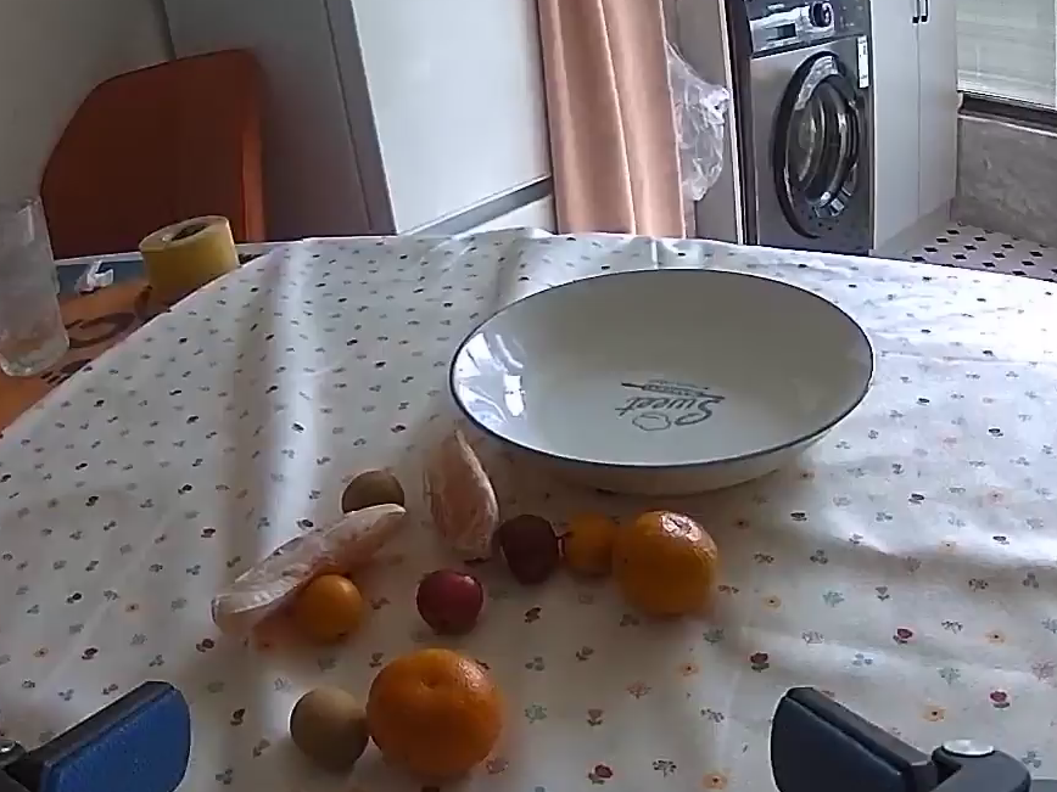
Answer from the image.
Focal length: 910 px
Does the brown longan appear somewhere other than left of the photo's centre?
no
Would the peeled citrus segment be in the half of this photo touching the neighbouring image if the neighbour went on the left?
yes
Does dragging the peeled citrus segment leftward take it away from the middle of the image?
yes
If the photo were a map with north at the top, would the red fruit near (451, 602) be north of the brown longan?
yes
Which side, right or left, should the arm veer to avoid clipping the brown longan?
right
